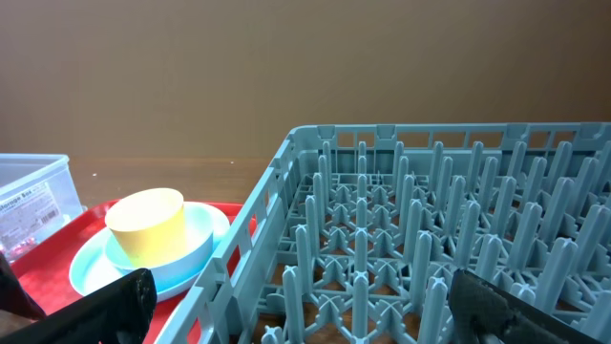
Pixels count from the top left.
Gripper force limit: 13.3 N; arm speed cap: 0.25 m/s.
Which is the closer of the two, the cup at (144,225) or the spot at (582,135)? Use a full sentence.

Of the two, the cup at (144,225) and the spot at (582,135), the one nearest the camera is the cup at (144,225).

Find the distance between the spot at (356,216) and the camera. Report lengths in mm. A rough figure will do. Use a full sentence.

The spot at (356,216) lies at roughly 397 millimeters from the camera.

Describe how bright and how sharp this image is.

Well lit and mostly sharp

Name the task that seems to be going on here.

Probably loading or unloading a dish rack

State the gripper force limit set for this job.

13.3 N

I need to know: is the spot at (601,134) over 200 millimeters from the camera?

Yes

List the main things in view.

A grey-blue dish rack with prongs, a yellow item stacked in light-blue dishware, a red surface or tray, a clear plastic bin with a label, a brown background, and dark gripper parts.

